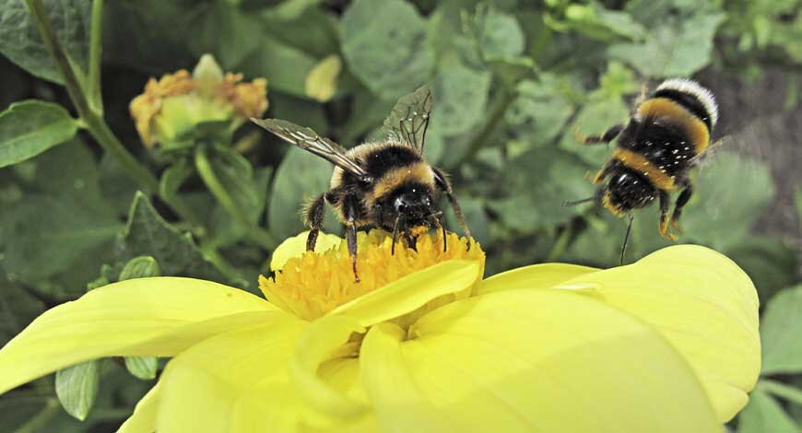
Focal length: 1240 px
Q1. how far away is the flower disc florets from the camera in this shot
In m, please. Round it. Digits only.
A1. 0.11

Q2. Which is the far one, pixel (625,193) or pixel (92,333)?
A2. pixel (625,193)

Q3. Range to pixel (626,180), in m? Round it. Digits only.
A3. 0.14

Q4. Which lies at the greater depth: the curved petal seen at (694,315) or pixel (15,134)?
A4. pixel (15,134)

